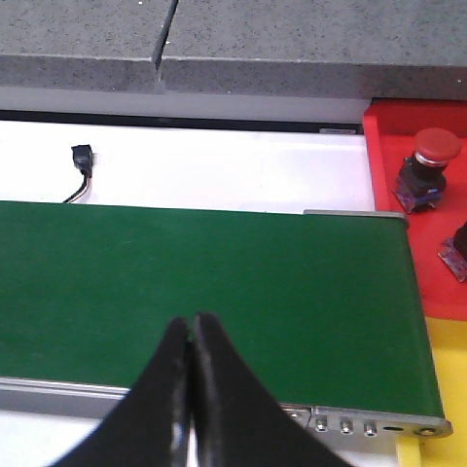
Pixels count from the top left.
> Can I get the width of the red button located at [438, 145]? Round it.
3 cm.
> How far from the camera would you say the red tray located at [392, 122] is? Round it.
51 cm.
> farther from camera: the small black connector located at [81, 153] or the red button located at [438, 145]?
The small black connector.
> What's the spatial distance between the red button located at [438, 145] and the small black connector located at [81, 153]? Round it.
34 cm.
